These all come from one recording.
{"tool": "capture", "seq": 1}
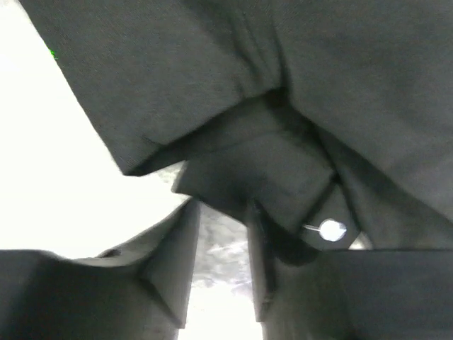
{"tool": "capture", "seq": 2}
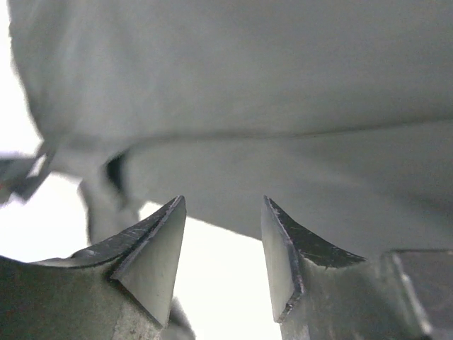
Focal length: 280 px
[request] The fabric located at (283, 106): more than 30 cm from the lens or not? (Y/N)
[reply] N.
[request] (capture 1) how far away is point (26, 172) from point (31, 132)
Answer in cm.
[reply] 2.0 cm.
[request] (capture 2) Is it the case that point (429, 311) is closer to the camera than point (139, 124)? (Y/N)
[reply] Y.
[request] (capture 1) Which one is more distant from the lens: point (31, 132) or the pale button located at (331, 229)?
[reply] The pale button located at (331, 229).
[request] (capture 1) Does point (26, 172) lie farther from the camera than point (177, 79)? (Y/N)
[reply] Y.
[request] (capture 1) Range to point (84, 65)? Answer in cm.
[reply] 9.6 cm.
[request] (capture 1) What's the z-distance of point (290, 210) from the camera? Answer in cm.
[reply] 14.6 cm.
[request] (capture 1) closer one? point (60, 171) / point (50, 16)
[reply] Point (50, 16).
